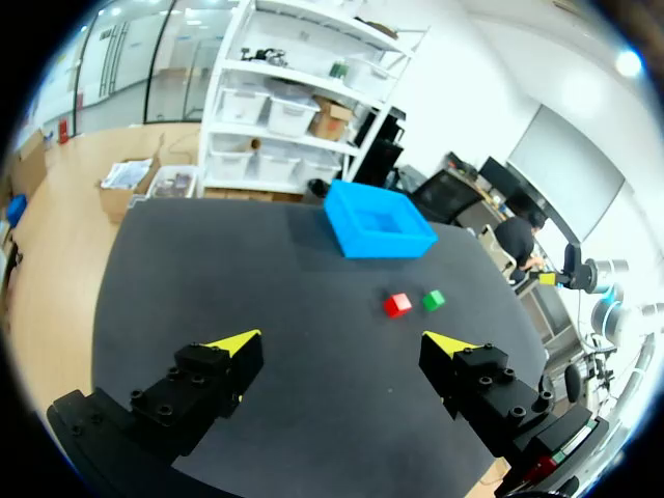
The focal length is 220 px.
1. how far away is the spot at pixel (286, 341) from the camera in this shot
The spot at pixel (286, 341) sits 256 millimeters from the camera.
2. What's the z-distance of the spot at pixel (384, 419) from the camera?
The spot at pixel (384, 419) is at a depth of 229 millimeters.
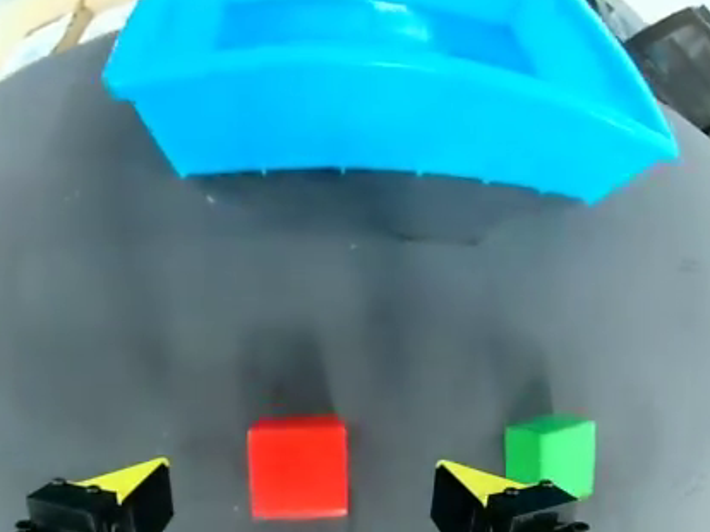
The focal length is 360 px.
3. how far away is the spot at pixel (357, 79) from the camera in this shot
The spot at pixel (357, 79) sits 102 millimeters from the camera.
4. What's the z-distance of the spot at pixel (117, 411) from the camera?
The spot at pixel (117, 411) is at a depth of 113 millimeters.
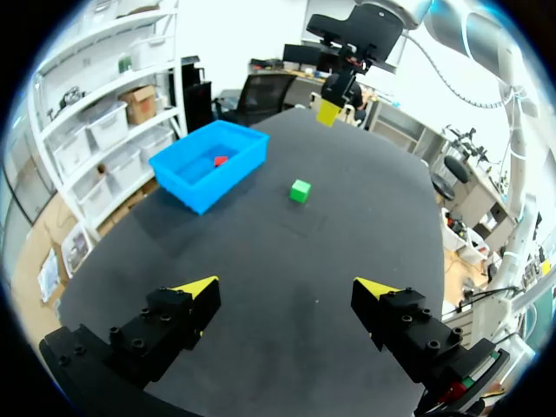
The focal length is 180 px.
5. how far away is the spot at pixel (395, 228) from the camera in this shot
The spot at pixel (395, 228) sits 363 millimeters from the camera.
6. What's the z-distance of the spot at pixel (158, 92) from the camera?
The spot at pixel (158, 92) is at a depth of 1089 millimeters.
